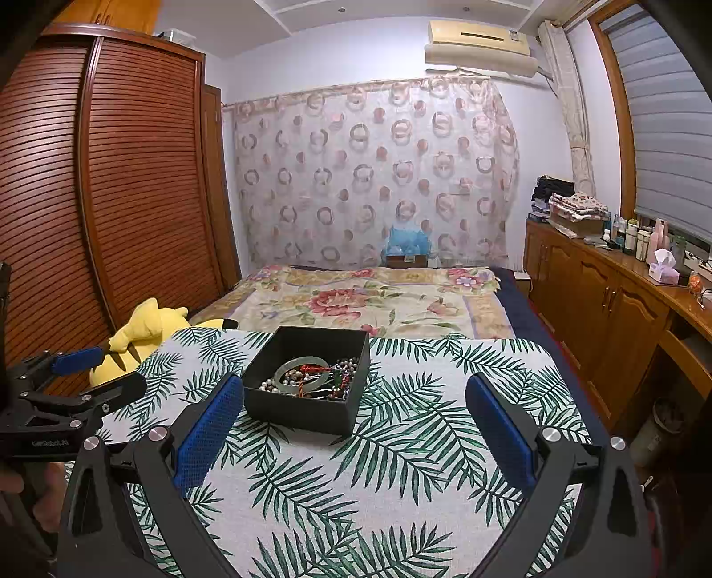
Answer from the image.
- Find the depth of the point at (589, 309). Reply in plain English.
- The point at (589, 309) appears at a camera distance of 104 cm.
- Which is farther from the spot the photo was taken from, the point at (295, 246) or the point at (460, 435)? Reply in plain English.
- As for the point at (295, 246) and the point at (460, 435), the farther away is the point at (295, 246).
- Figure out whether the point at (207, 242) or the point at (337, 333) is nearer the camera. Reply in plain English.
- Weighing the point at (337, 333) against the point at (207, 242) for camera distance, the nearer is the point at (337, 333).
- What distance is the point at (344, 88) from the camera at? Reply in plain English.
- Along the camera's viewing axis, the point at (344, 88) is 166 cm out.
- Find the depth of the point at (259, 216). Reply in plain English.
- The camera depth at the point at (259, 216) is 221 cm.
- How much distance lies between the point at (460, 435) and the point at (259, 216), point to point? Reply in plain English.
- The 3D distance between the point at (460, 435) and the point at (259, 216) comes to 235 cm.
